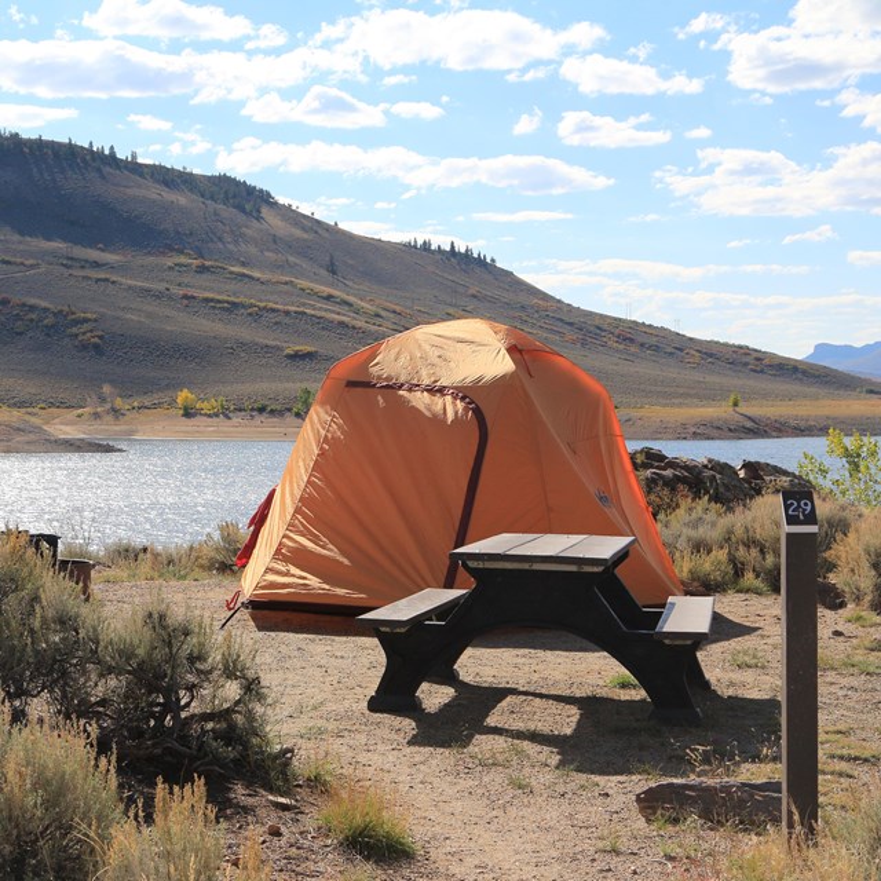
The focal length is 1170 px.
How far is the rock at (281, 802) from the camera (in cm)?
461.7
